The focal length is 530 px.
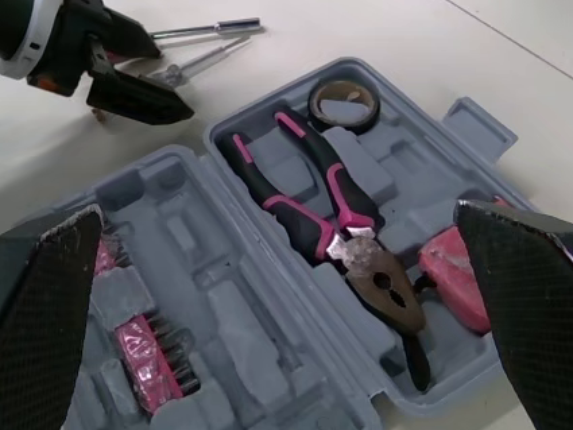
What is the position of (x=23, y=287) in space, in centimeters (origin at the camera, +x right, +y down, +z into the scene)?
(-3.4, 0.9, 6.5)

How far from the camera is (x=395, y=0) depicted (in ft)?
1.361

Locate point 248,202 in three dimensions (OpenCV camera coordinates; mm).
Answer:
(-22, -6, 297)

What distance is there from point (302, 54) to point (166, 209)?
161 millimetres

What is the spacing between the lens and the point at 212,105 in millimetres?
362

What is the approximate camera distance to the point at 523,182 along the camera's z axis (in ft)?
1.026

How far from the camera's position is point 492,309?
9.6cm

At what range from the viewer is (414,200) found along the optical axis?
11.75 inches

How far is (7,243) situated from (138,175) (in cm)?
24.7

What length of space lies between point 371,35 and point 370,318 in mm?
226

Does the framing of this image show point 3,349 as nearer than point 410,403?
Yes

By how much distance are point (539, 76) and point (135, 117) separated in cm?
26.7

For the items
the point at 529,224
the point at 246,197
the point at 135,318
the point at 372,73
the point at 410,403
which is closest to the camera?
the point at 529,224

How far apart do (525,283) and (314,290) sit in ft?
0.609

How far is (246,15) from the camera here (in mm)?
417

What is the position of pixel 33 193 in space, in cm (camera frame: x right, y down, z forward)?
(-16.6, -1.3, 33.0)

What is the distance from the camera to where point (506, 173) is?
1.041 feet

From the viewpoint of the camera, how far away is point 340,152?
318 millimetres

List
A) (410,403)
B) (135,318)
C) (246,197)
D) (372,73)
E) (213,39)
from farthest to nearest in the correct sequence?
(213,39) > (372,73) > (246,197) > (135,318) > (410,403)

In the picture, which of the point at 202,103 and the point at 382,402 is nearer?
the point at 382,402

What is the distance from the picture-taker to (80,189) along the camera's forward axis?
303 mm

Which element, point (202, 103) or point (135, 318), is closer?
point (135, 318)

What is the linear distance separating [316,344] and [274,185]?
0.099 m
